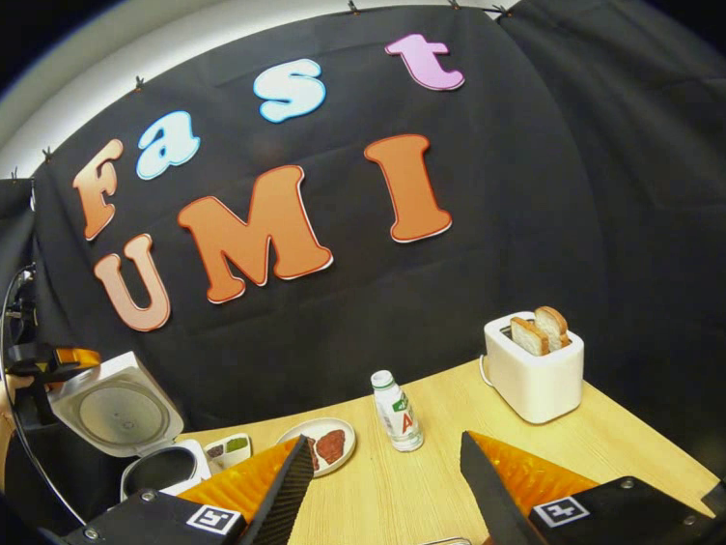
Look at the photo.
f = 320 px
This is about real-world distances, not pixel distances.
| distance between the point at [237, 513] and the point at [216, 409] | 98 centimeters |
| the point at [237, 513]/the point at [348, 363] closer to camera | The point at [237, 513] |
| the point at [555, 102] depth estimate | 67 centimeters |
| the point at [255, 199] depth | 72 centimeters |
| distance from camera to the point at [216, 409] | 84 centimeters |
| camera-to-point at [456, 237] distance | 76 centimeters |
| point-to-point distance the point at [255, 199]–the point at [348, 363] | 54 centimeters |
